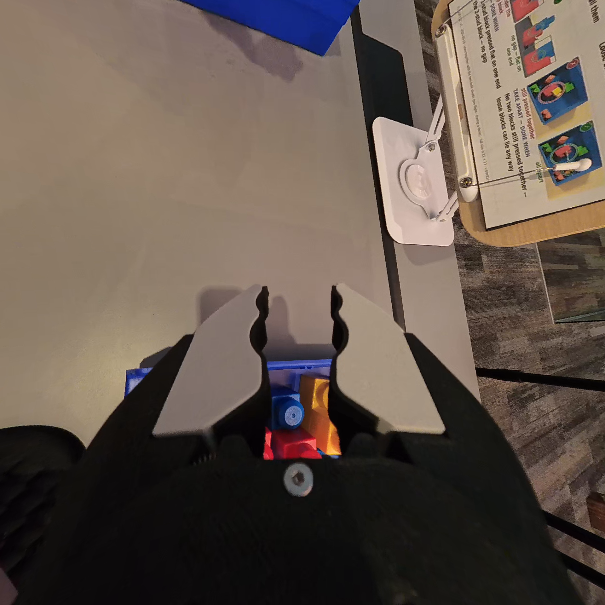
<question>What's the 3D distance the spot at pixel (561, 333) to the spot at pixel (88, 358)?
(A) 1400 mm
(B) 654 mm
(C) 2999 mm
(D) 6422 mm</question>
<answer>C</answer>
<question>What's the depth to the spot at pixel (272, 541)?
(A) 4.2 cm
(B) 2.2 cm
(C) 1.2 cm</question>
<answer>A</answer>
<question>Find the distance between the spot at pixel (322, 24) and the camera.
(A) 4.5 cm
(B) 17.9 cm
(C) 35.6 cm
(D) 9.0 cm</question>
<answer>C</answer>
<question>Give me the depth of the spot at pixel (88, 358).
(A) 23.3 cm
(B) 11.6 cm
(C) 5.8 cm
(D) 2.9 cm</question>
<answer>A</answer>
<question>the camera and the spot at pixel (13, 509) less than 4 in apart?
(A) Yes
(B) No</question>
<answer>B</answer>
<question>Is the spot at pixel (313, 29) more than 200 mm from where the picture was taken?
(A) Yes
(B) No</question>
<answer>A</answer>
